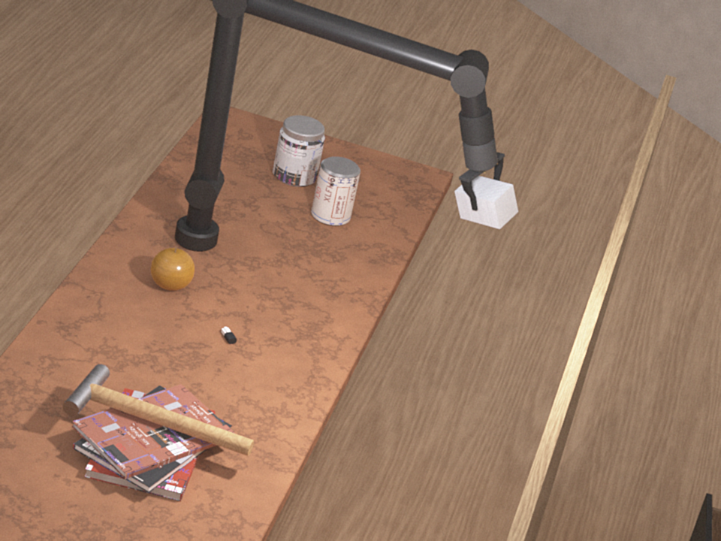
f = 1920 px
Depth-wise, which is further back, the plug at (229,336) or the spot at pixel (496,237)?
The spot at pixel (496,237)
Depth-wise, which is further back, the spot at pixel (55,51) or the block at (488,202)?
The spot at pixel (55,51)
Depth-wise, which is further back, the spot at pixel (708,288) or the hammer at (149,412)?
The spot at pixel (708,288)
Give the depth of the book at (145,437) relative to the camera.
2.86 metres
